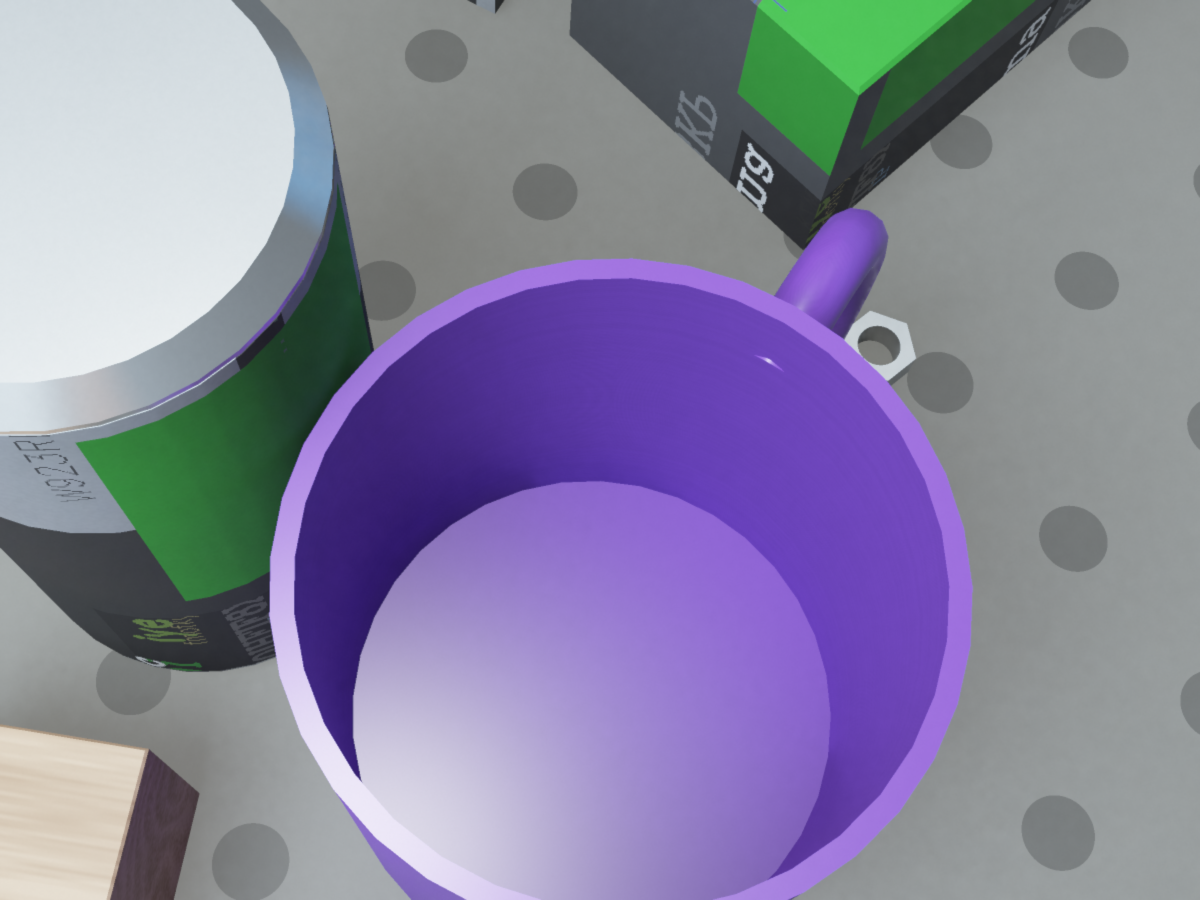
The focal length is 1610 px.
* **the mug at <624, 585> camera depth (millimeters):** 290
* **the spot at pixel <228, 555> depth (millimeters):** 227
* **measured depth of the spot at pixel <105, 539> (millimeters):** 209
* **Euclidean distance the spot at pixel <105, 539> to the mug at <624, 585> (millimeters):** 107
* **distance camera to the spot at pixel <489, 2> (millimeters):** 333
* **the spot at pixel <1084, 69> depth from viewpoint (millimeters):** 339
* **lens-to-spot at pixel <630, 1> distance (millimeters):** 306
